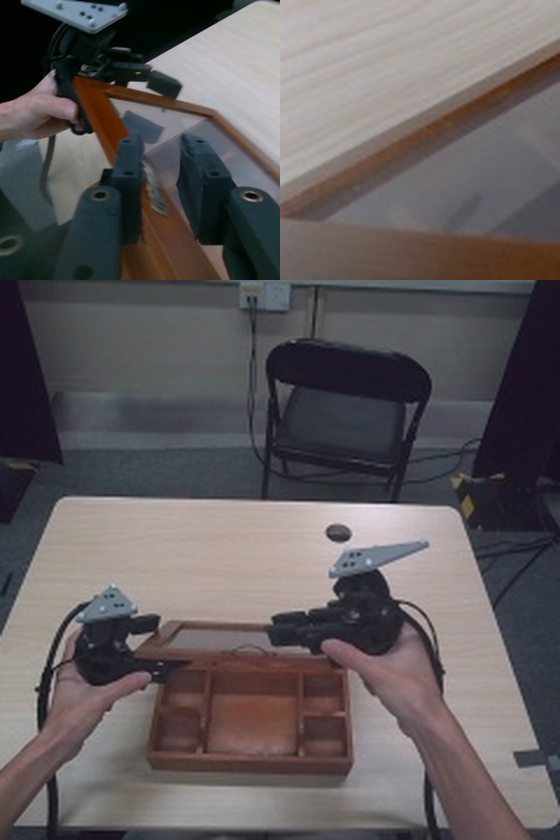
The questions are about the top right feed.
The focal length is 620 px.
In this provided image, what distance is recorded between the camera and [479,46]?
0.35 meters

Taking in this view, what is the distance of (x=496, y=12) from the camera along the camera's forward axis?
1.228 feet

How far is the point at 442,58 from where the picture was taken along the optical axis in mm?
333

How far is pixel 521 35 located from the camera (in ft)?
1.19
